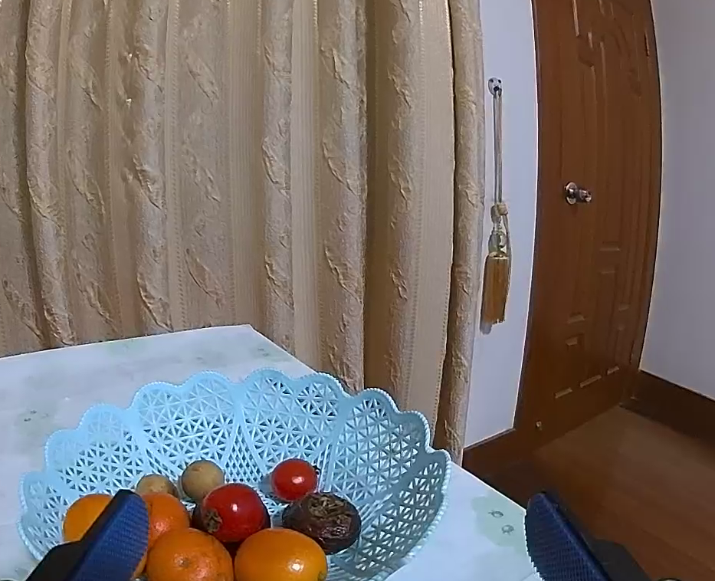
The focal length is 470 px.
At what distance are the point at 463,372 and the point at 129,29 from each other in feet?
3.063

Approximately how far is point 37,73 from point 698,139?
2.319 meters

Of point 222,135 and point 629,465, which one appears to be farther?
point 629,465

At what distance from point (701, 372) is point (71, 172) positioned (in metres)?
2.379

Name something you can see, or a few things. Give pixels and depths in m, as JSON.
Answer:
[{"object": "dark wrinkled fruit", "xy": [323, 522], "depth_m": 0.206}, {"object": "basket", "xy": [377, 429], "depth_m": 0.272}]

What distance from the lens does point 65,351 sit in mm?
471

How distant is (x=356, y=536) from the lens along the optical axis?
20.8 cm

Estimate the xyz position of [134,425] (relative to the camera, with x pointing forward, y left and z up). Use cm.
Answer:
(26.5, 14.1, -8.2)

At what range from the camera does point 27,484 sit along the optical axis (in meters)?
0.172

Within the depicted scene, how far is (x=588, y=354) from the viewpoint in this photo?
5.530 feet

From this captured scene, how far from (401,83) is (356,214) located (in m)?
0.282

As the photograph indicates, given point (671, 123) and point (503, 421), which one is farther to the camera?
point (671, 123)

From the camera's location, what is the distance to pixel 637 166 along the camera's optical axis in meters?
1.689

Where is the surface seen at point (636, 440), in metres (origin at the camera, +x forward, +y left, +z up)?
(1.691, -1.207, -0.590)

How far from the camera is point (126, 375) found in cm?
43.4

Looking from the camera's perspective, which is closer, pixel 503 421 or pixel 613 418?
pixel 503 421

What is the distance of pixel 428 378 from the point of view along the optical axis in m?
0.987

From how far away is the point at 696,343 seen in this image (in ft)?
5.765
